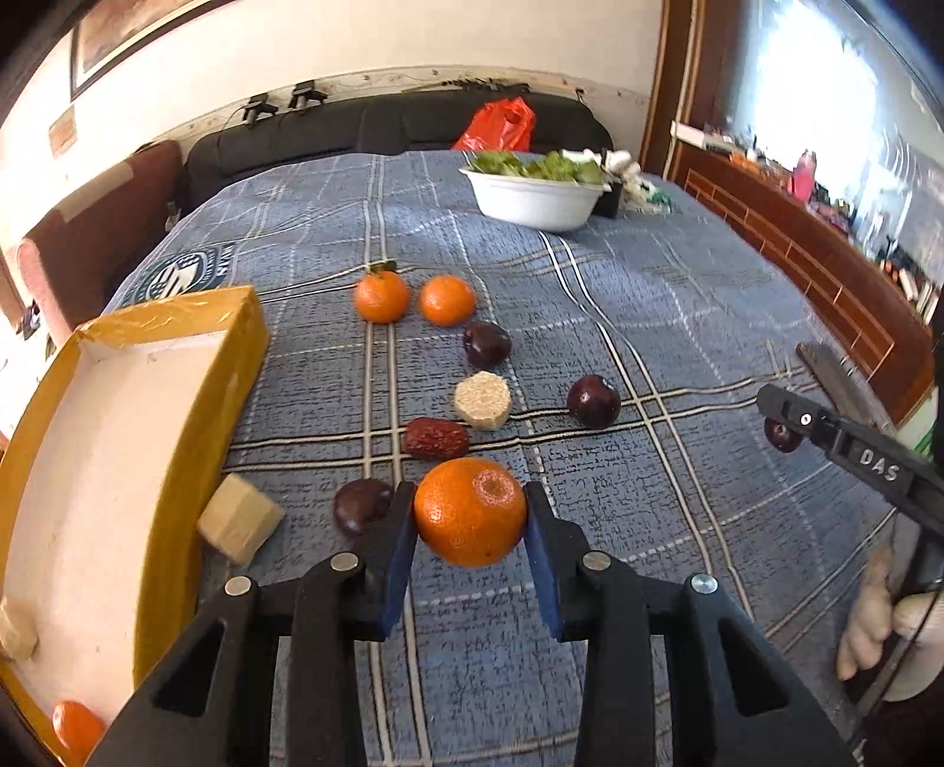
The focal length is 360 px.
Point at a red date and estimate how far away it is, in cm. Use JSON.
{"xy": [435, 437], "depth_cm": 16.4}
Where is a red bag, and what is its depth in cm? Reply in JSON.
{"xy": [499, 127], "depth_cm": 83.6}
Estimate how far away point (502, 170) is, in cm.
30.0
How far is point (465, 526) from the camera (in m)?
0.09
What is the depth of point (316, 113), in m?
1.01
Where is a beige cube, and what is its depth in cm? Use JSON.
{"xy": [239, 520], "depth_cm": 12.1}
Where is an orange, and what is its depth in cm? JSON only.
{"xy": [471, 512], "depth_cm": 9.5}
